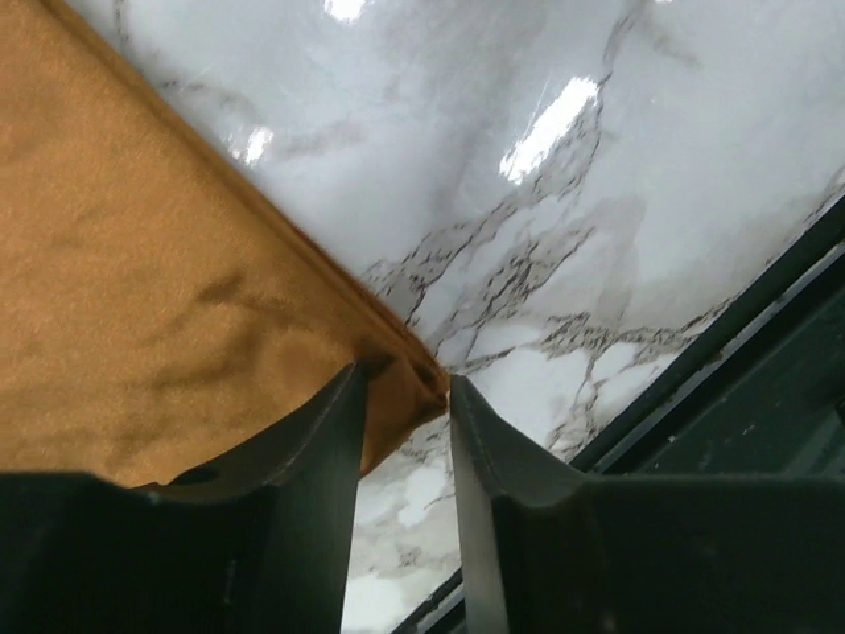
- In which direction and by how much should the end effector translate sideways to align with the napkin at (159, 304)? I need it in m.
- left by 0.070 m
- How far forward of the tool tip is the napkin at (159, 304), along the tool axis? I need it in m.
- 0.017 m
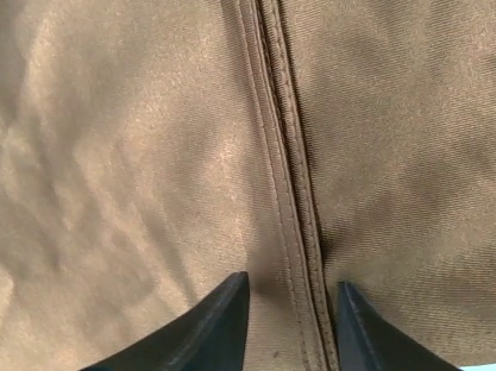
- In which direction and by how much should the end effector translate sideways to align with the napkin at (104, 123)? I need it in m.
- left by 0.060 m
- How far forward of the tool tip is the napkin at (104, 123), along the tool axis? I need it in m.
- 0.044 m
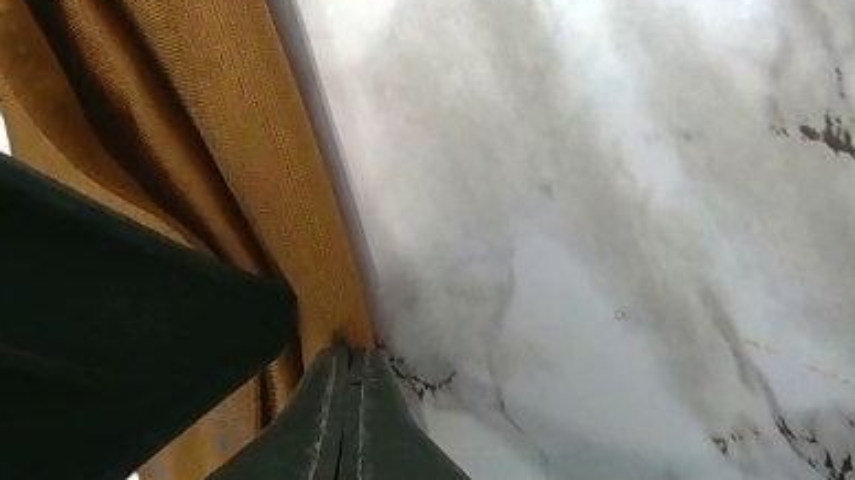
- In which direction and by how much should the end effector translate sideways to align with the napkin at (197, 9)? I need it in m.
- left by 0.026 m
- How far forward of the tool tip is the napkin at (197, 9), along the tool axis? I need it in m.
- 0.045 m
